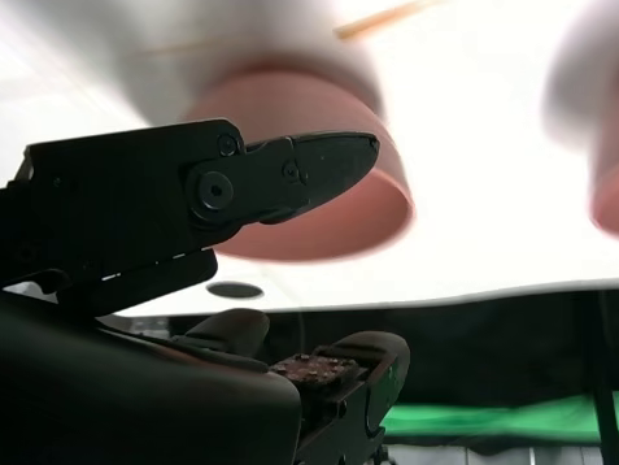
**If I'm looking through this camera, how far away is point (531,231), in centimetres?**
40.4 centimetres

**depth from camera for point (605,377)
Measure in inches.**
31.0 inches

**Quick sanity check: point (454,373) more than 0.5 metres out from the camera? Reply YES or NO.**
YES

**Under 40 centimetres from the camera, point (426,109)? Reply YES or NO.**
YES

